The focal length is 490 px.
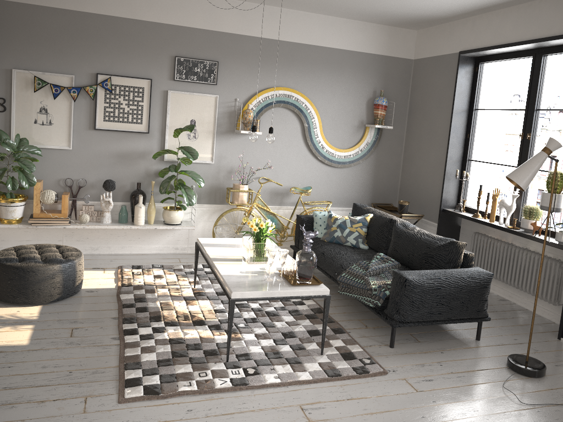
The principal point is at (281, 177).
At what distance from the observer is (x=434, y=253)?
4.14 m

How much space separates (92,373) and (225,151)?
3233mm

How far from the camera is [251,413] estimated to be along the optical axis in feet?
9.03

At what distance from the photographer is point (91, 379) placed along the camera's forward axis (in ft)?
9.69

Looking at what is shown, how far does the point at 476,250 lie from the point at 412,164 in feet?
4.77

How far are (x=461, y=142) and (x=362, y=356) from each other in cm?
317

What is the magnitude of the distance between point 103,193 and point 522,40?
15.0ft

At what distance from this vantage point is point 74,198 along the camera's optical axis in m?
5.16

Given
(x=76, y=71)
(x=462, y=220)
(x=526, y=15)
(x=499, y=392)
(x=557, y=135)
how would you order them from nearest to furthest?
(x=499, y=392), (x=526, y=15), (x=76, y=71), (x=462, y=220), (x=557, y=135)

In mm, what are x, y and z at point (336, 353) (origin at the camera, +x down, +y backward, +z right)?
(1279, -3536, 402)

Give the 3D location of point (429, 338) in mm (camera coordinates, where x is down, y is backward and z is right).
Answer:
(1313, -3980, 1212)

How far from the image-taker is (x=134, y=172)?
18.1ft

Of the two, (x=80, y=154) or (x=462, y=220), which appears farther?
(x=462, y=220)

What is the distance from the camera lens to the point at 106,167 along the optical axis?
17.8 feet

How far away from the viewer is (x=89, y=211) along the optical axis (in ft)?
17.4

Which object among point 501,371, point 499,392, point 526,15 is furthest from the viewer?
point 526,15

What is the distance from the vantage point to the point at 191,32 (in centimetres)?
551

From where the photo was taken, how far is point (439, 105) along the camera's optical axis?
5.92 meters

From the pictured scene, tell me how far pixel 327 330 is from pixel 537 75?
128 inches

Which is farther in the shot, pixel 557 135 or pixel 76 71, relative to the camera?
pixel 557 135

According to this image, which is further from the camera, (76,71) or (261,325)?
(76,71)

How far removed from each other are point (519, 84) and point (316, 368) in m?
47.2

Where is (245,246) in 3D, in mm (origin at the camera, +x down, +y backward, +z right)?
(559, -3930, -291)
